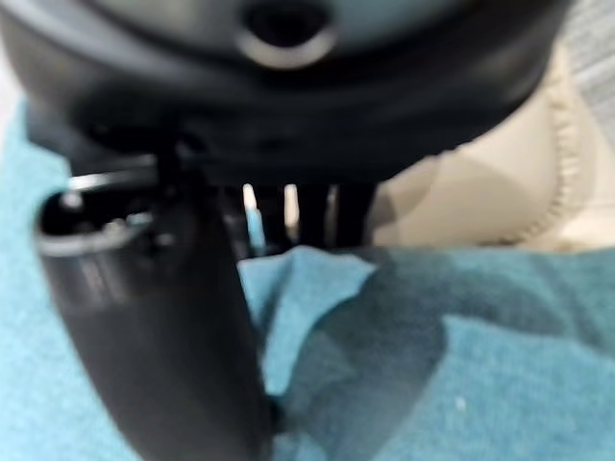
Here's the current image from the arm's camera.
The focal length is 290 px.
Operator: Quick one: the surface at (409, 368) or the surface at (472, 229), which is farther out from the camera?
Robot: the surface at (472, 229)
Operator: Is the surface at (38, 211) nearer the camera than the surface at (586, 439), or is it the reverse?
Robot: the surface at (38, 211)
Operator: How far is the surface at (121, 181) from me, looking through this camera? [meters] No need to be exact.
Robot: approx. 0.06 metres
